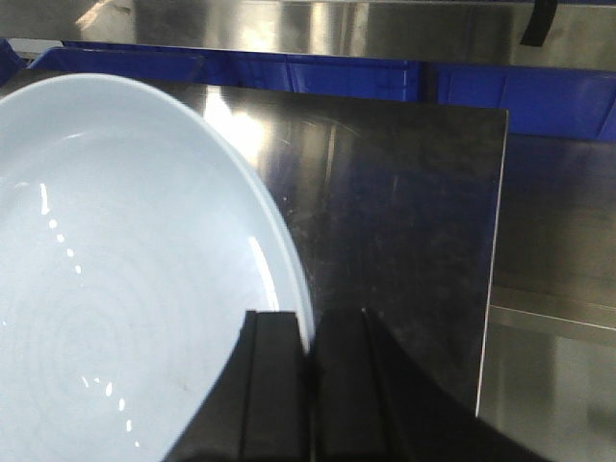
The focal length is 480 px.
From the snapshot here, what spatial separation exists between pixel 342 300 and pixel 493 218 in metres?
0.132

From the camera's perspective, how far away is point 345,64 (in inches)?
36.63

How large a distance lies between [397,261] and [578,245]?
22.78 inches

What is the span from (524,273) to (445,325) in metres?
0.519

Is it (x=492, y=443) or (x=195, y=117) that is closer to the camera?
(x=492, y=443)

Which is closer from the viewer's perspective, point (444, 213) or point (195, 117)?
point (195, 117)

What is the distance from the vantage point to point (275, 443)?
73 mm

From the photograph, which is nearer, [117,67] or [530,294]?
[530,294]

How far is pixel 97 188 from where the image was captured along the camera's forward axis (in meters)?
0.167

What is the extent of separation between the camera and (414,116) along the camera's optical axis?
1.488ft

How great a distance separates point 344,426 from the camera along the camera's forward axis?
7.9cm

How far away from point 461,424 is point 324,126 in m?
0.414

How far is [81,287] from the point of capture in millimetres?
165

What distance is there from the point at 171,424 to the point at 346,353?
0.252 feet

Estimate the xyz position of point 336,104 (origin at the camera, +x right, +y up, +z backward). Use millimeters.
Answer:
(30, 114, -487)

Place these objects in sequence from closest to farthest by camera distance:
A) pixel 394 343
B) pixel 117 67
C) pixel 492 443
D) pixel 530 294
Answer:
pixel 492 443 < pixel 394 343 < pixel 530 294 < pixel 117 67

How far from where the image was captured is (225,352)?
0.476 feet

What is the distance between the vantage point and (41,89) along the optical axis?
0.155m

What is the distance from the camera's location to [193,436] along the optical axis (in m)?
0.074

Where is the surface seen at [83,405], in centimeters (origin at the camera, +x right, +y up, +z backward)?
(-7.2, -6.2, -15.5)

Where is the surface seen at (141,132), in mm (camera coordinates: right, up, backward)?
(-54, 27, -157)

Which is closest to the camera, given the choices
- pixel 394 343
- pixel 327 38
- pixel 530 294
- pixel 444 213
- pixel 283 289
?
pixel 394 343

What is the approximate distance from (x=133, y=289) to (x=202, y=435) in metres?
0.095
